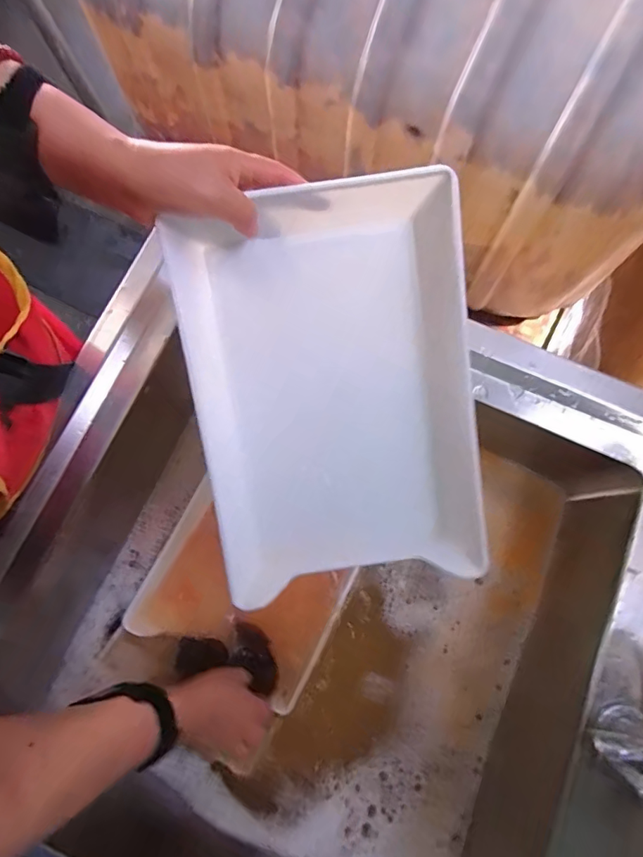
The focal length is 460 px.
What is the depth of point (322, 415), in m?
0.384
